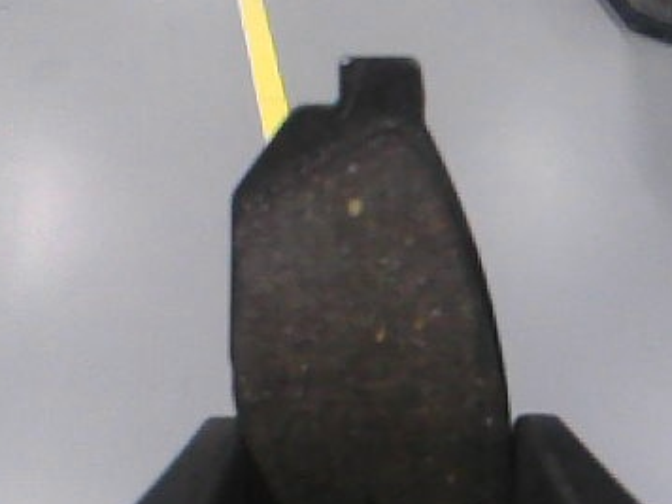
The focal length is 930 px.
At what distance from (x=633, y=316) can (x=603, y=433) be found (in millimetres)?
249

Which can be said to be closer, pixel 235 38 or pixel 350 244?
pixel 350 244

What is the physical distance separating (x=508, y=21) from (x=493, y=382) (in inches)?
82.80

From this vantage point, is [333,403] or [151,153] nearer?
[333,403]

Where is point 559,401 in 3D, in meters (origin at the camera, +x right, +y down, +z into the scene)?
(0.331, 0.222, 1.367)

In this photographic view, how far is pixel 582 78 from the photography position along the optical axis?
1.971 meters

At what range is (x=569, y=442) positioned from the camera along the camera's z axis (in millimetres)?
120

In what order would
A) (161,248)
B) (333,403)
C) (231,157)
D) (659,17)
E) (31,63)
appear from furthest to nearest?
(659,17), (31,63), (231,157), (161,248), (333,403)

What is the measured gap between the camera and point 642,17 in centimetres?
208.5

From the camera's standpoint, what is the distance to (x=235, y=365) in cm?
12.5

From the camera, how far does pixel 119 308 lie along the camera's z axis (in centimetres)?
145.1

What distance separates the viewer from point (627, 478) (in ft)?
4.188

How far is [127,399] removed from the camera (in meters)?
1.334

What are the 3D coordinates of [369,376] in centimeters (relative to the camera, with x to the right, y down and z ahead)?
(0.4, 1.6, 12.0)

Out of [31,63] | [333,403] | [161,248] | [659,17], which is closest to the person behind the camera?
[333,403]

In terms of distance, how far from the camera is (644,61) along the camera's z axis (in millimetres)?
2034

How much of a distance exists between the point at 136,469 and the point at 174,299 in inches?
11.89

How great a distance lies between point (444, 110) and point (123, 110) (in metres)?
0.627

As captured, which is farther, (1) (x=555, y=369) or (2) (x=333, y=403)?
(1) (x=555, y=369)

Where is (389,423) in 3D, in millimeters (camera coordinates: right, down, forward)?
(7, 22, 120)

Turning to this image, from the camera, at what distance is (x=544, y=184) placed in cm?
171.8

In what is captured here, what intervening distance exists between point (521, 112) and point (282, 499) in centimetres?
182.2

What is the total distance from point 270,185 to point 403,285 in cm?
2.6
